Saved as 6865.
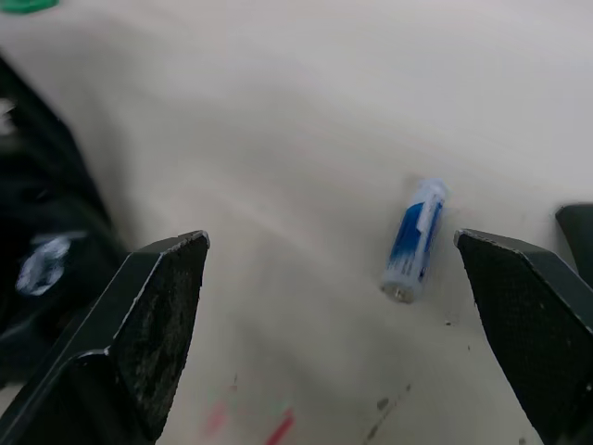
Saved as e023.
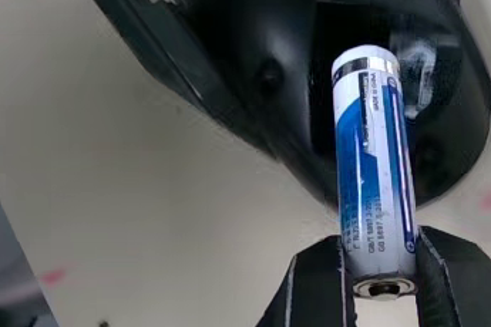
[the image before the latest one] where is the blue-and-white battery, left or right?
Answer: right
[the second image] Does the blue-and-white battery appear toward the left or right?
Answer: right
